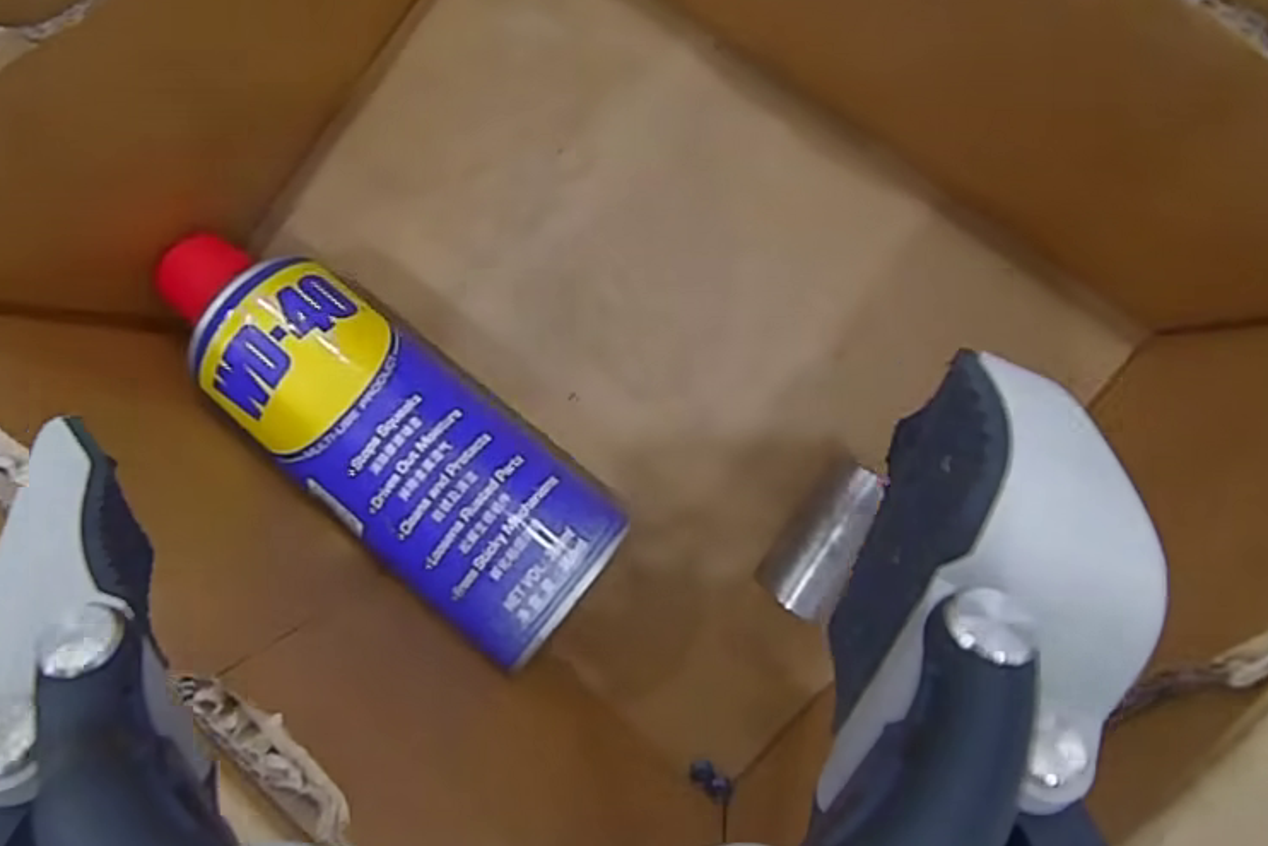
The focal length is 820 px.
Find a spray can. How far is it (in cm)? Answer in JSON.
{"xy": [407, 458], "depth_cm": 25.7}
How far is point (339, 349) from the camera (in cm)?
26.8
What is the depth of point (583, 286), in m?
0.308
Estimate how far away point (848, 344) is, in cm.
28.5
